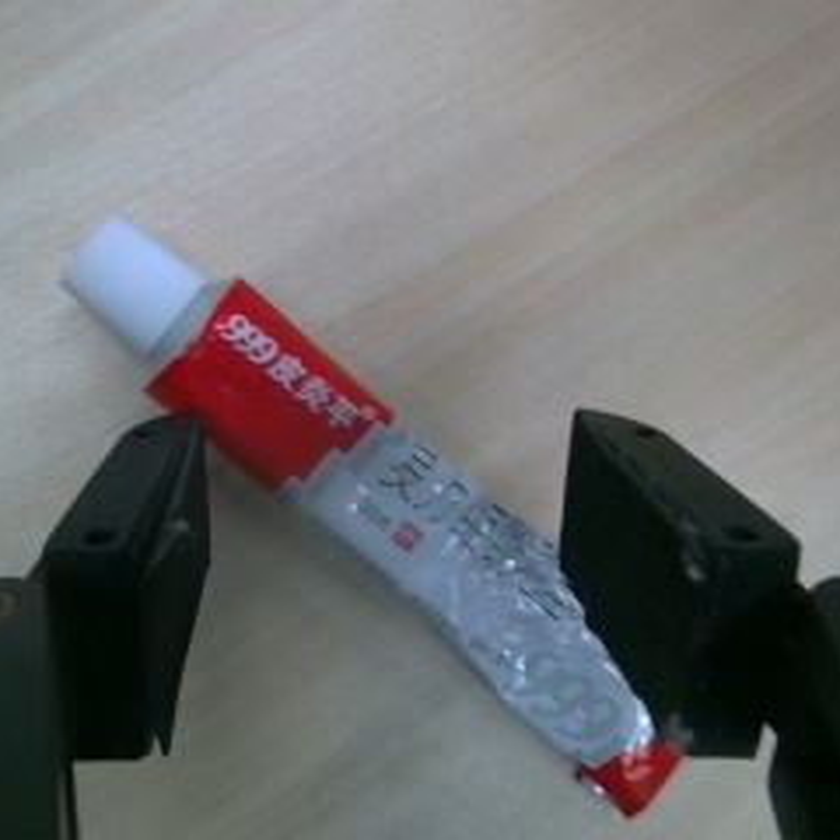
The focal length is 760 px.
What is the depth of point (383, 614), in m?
0.13
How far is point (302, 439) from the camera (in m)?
0.11
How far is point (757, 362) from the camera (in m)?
0.14
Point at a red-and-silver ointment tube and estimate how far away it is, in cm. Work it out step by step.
Location: (295, 418)
Endpoints: (349, 541), (433, 447)
Size in the image = √((433 − 349)² + (541 − 447)²) = 126 px
Physical size ≈ 1.9 cm
Distance = focal length × physical size ÷ size in the image = 760 × 1.9 ÷ 126 = 11.5 cm
